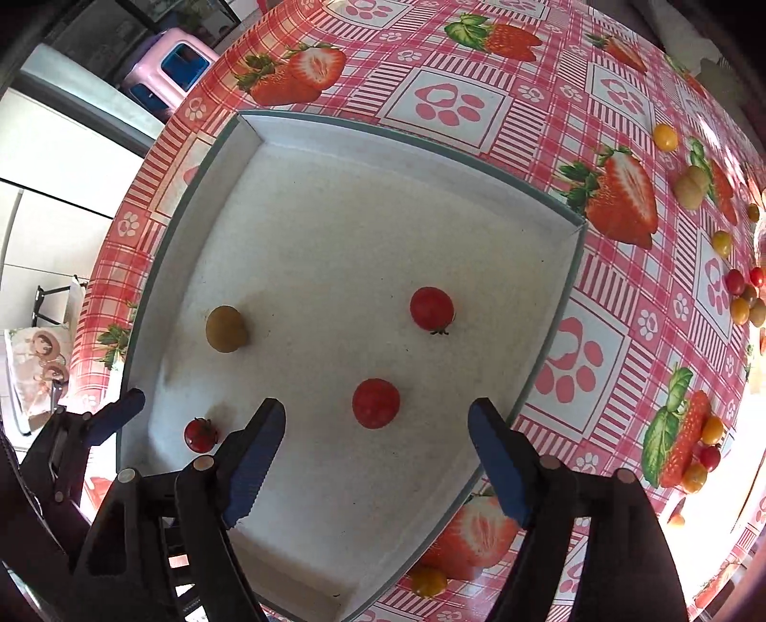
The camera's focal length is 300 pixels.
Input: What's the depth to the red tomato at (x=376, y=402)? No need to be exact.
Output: Around 128 millimetres.
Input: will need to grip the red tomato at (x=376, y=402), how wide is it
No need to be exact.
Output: Around 21 millimetres.
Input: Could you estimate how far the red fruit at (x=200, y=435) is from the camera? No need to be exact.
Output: Around 147 millimetres.
